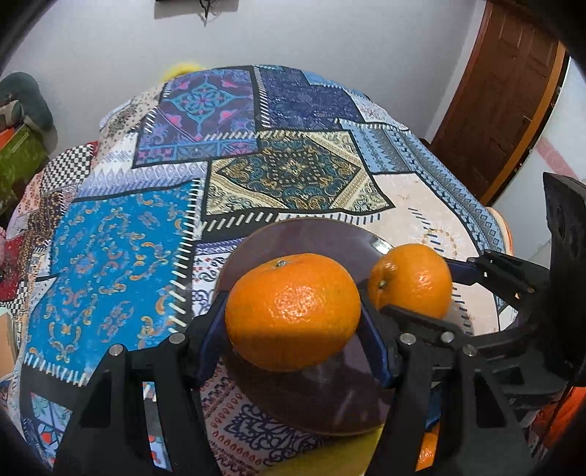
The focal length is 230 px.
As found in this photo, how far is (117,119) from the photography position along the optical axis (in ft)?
1.11

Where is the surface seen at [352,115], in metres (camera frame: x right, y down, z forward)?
(0.121, -0.247, 0.405)

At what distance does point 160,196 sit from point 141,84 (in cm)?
107.6

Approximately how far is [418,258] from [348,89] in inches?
20.72

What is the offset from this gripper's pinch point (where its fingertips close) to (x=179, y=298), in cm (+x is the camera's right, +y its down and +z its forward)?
(-9.0, 1.4, 2.6)

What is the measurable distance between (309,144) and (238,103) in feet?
0.49

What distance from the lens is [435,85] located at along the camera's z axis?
1.33 m

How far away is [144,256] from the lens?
18.1cm

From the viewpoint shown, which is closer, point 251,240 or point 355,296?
point 355,296

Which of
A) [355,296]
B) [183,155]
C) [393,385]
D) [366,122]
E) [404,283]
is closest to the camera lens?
[393,385]

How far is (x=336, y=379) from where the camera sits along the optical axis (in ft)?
0.44

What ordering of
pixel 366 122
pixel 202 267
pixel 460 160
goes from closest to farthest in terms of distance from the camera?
pixel 202 267 < pixel 366 122 < pixel 460 160

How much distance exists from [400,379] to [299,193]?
239 millimetres

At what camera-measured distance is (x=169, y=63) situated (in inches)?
29.41

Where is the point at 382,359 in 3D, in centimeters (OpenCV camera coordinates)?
(3.2, 4.4, 6.7)

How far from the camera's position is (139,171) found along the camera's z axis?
0.865 ft

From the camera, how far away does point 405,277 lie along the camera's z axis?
0.422 ft

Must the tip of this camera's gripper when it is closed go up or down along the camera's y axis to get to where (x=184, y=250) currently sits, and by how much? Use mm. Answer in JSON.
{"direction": "up", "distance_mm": 21}

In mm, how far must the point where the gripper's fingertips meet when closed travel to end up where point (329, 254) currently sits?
89

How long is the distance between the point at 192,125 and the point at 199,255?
245 millimetres

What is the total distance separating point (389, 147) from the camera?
14.66 inches

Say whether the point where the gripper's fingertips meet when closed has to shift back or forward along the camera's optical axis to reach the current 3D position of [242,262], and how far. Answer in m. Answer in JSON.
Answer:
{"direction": "forward", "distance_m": 0.045}

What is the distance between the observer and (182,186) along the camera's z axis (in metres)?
0.27

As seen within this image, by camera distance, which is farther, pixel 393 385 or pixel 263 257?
pixel 263 257

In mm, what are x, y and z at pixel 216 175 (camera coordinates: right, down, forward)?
(-103, -80, 280)

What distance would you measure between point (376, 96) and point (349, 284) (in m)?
1.72

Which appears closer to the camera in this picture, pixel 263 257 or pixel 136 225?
pixel 263 257
